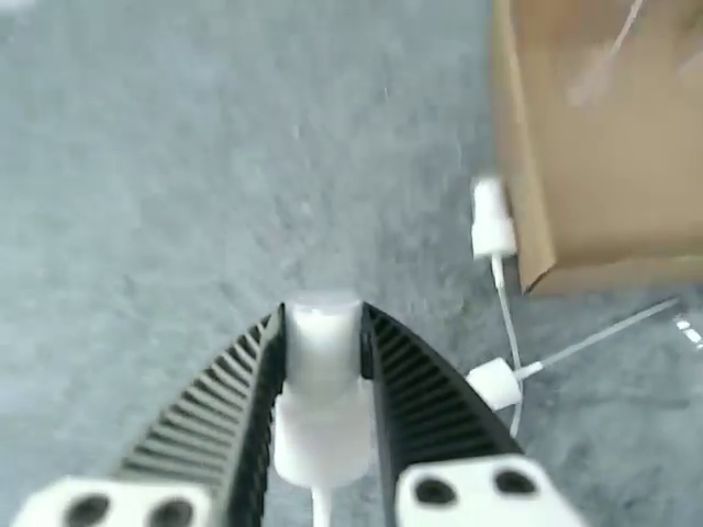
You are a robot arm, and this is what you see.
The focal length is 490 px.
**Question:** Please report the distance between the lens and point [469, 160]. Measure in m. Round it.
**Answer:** 0.29

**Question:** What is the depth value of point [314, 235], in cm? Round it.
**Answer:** 29

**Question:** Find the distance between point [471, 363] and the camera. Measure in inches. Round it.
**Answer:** 10

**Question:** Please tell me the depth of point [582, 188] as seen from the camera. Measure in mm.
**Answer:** 271

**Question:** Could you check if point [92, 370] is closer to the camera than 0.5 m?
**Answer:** yep

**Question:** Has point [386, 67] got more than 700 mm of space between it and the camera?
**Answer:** nope

